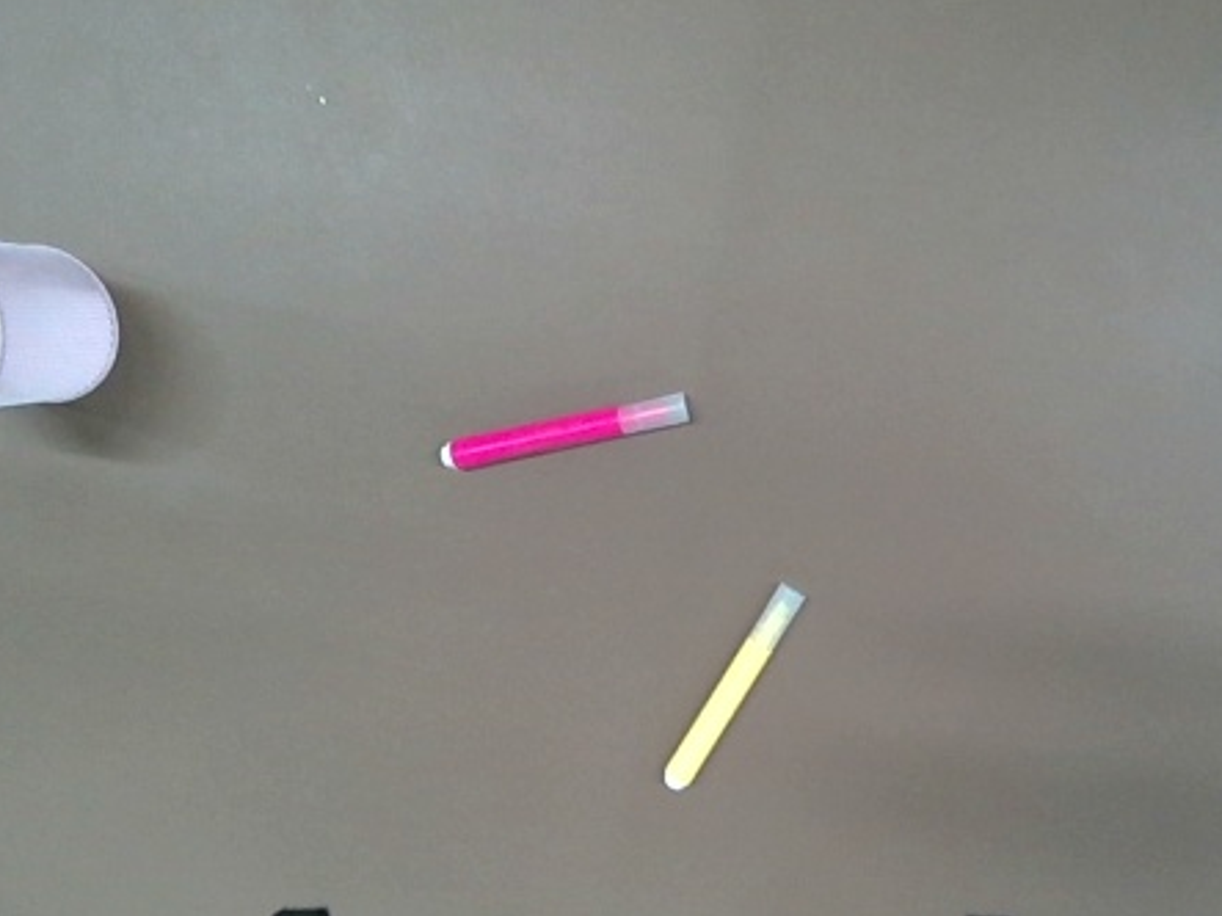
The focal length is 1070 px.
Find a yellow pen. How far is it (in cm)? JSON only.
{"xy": [737, 685], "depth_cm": 59.3}
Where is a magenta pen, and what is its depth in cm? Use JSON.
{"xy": [564, 437], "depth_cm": 56.9}
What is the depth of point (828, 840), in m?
0.617
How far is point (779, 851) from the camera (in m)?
0.620
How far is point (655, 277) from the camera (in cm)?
55.7
